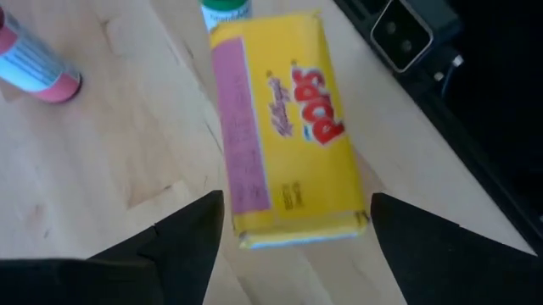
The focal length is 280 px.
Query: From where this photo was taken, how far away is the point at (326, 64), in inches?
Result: approximately 3.6in
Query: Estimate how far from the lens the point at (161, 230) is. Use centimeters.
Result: approximately 7.3cm
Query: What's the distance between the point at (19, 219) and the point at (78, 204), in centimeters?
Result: approximately 4.1cm
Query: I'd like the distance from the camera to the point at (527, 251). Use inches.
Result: approximately 7.7in
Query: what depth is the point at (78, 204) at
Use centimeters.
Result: approximately 19.7cm
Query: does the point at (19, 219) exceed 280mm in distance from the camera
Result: no
